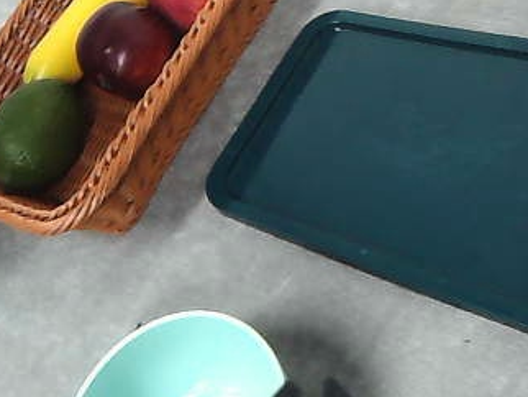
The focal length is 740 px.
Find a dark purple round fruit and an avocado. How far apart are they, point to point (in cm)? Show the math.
Dark purple round fruit: pixel (123, 48), depth ≈ 49.0 cm
Avocado: pixel (36, 132), depth ≈ 49.0 cm
Offset across the image ≈ 8.0 cm
Depth offset = 49.0 - 49.0 = 0.0 cm
Distance = √(offset across the image² + depth offset²) = √(8.0² + 0.0²) = 8.0 cm
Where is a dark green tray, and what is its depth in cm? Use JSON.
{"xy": [514, 179], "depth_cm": 38.8}
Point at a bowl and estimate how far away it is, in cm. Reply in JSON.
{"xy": [171, 394], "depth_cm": 38.9}
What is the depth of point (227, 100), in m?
0.512
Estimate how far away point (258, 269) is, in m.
0.430
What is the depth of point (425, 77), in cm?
44.6
